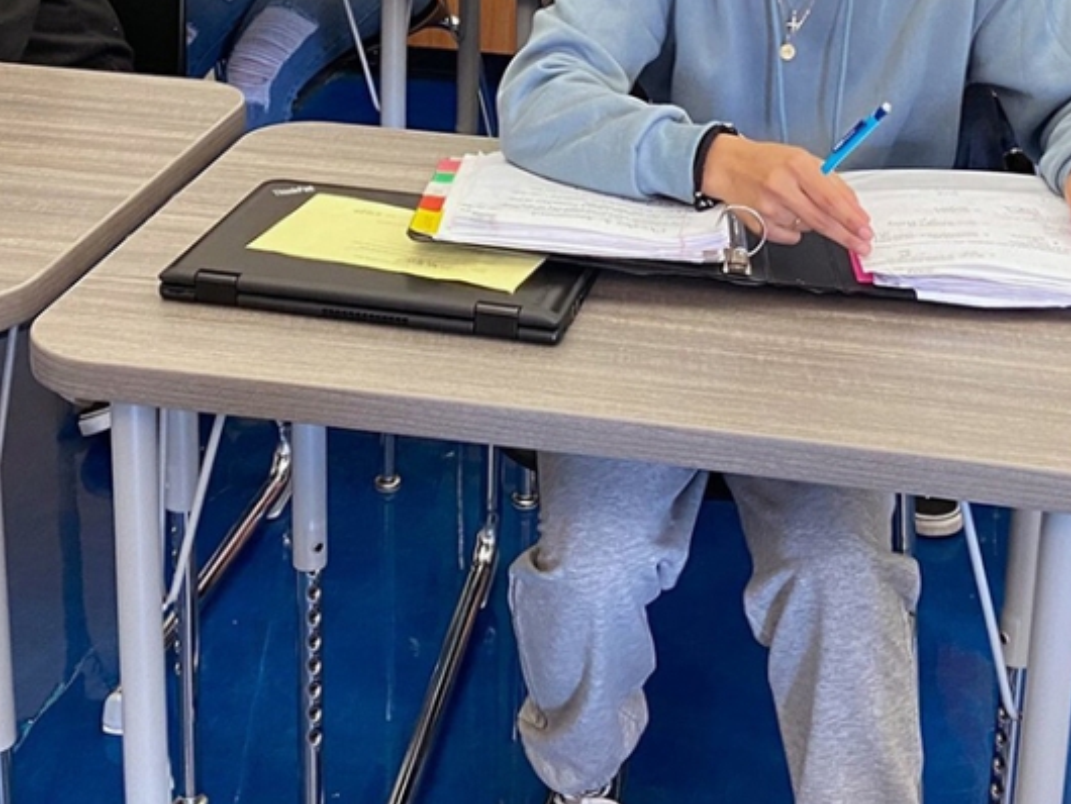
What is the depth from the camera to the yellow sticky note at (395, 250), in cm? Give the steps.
Opposite edges: (279, 220), (543, 263)
Actual size across the line of sight ≈ 19.2 cm
Apparent size = sqrt((543 - 279)^2 + (263 - 220)^2) = 267 px
Focal length ≈ 2000 px
Distance from the camera = focal length * actual size / apparent size = 2000 * 19.2 / 267 = 143.8 cm
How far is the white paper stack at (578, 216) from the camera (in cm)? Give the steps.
Opposite edges: (445, 194), (730, 227)
Actual size across the line of sight ≈ 20.4 cm
Apparent size = sqrt((730 - 445)^2 + (227 - 194)^2) = 287 px
Distance from the camera = focal length * actual size / apparent size = 2000 * 20.4 / 287 = 142.2 cm
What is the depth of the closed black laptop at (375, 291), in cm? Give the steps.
Opposite edges: (197, 240), (590, 286)
Actual size across the line of sight ≈ 27.1 cm
Apparent size = sqrt((590 - 197)^2 + (286 - 240)^2) = 396 px
Distance from the camera = focal length * actual size / apparent size = 2000 * 27.1 / 396 = 136.9 cm
